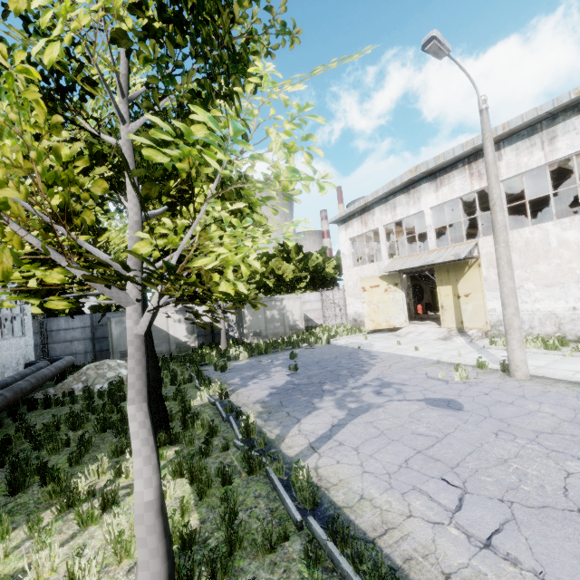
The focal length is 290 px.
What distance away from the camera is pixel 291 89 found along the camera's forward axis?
277cm

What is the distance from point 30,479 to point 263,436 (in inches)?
192

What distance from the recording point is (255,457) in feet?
17.7

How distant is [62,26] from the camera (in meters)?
2.43

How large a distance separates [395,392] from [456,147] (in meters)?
14.3

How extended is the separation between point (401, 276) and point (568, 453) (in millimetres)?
16600

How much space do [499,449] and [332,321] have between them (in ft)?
84.4

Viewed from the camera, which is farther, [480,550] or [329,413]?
[329,413]

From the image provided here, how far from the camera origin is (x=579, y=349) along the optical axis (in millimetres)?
10953

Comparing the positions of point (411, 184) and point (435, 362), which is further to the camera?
point (411, 184)

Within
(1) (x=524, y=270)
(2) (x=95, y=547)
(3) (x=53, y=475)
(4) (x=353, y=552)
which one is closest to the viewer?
(4) (x=353, y=552)

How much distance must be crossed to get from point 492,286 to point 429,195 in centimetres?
677

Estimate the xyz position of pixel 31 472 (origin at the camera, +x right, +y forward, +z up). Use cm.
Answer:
(-518, 580, -365)

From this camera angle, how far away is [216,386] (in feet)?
35.9

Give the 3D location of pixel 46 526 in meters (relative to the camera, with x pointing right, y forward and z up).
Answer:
(-3.85, 4.59, -3.74)

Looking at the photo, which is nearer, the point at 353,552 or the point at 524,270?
the point at 353,552

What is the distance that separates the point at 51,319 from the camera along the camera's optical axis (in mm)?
20516

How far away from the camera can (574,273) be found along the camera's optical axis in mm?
12422

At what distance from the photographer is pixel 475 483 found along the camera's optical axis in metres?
4.52

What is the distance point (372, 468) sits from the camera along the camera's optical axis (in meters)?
5.17

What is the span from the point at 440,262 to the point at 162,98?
1655 centimetres

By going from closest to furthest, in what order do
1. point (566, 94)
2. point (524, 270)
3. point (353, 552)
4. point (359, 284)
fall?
point (353, 552) → point (566, 94) → point (524, 270) → point (359, 284)

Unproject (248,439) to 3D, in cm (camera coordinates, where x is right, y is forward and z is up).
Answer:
(-97, 683, -351)
